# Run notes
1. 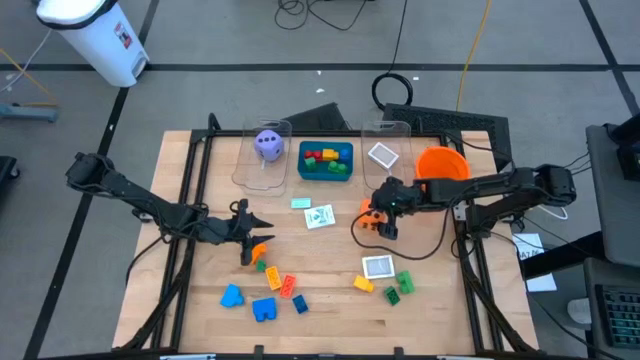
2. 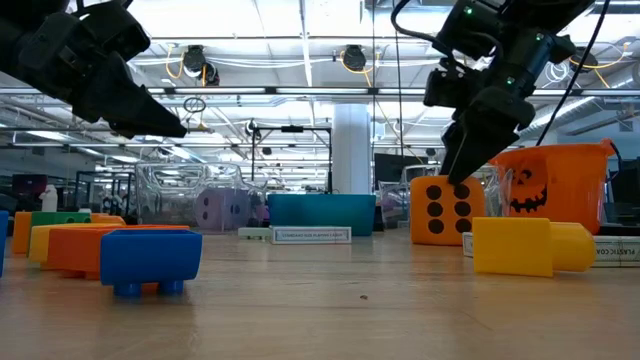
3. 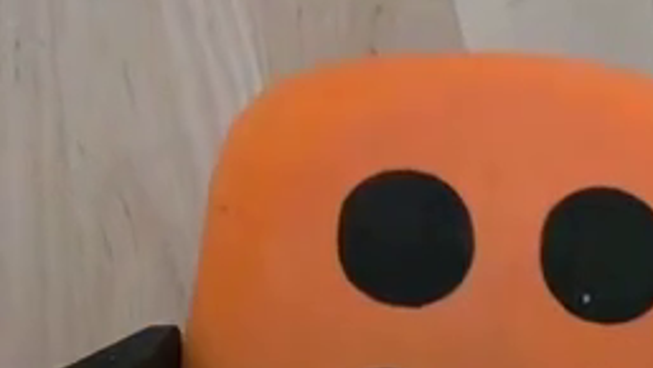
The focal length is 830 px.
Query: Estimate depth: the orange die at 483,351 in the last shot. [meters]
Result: 0.094m
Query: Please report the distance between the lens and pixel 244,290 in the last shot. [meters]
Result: 0.100m
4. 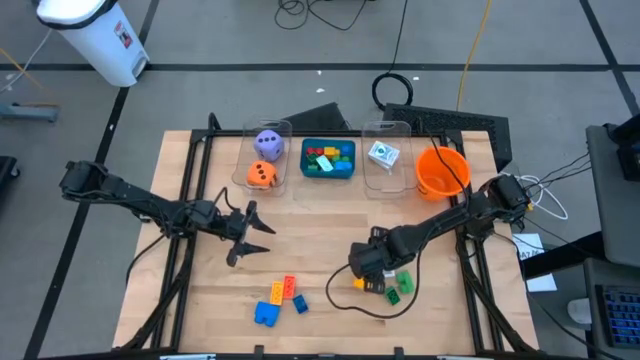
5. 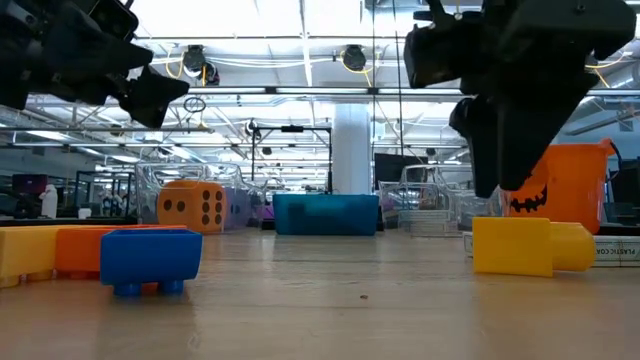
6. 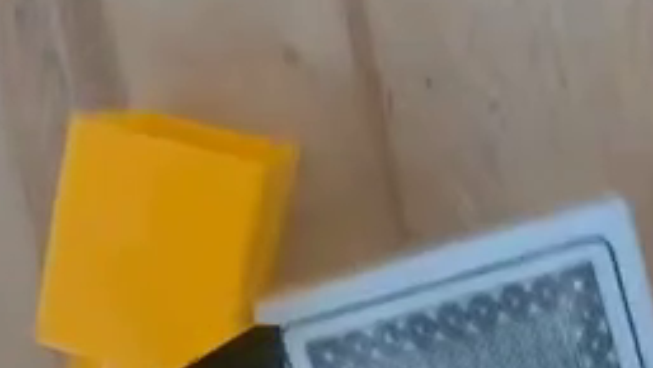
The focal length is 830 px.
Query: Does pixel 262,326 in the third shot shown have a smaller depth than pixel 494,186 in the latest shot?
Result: yes
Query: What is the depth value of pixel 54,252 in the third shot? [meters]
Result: 0.185m
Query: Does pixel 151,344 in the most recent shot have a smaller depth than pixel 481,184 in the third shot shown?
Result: no
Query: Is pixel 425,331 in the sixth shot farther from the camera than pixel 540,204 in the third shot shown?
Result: yes
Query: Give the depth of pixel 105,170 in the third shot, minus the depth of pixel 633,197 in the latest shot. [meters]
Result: 0.039m
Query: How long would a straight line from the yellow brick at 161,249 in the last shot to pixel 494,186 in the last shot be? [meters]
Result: 0.062m
